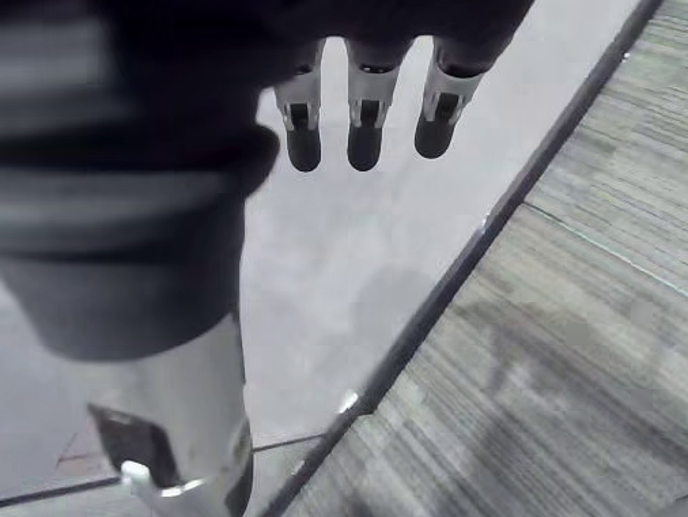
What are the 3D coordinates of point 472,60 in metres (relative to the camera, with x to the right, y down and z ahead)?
(0.033, -0.051, 0.105)

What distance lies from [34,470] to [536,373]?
0.591 metres

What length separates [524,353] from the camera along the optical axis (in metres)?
0.609

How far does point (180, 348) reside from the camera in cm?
5.9

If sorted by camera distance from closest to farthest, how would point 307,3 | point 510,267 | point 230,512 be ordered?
point 307,3, point 230,512, point 510,267

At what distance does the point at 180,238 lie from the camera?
2.07 inches

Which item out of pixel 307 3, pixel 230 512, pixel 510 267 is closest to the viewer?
pixel 307 3

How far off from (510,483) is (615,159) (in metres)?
0.485

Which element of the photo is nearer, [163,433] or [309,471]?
[163,433]

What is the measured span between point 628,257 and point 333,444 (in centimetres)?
54.7

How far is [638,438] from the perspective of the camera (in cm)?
51.6

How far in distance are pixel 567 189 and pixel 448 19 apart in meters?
0.645

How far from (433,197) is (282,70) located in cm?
46.0

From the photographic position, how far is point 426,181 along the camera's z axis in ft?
1.548

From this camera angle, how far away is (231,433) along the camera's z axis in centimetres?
7.3

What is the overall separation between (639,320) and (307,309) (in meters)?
0.434

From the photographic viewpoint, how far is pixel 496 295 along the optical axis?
2.129 ft

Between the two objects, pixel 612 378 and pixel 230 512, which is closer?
pixel 230 512

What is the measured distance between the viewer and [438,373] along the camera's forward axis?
67.1 cm

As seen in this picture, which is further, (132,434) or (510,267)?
(510,267)

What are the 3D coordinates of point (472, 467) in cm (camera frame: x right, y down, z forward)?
(18.8, 30.6, 61.1)

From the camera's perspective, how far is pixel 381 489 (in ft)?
2.230

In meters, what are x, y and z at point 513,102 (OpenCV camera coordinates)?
(0.204, -0.189, 0.498)
